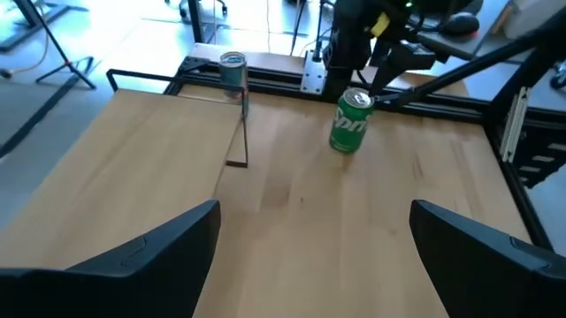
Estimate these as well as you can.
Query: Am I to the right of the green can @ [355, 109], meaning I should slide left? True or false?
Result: false
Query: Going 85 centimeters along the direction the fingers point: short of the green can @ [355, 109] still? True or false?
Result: false
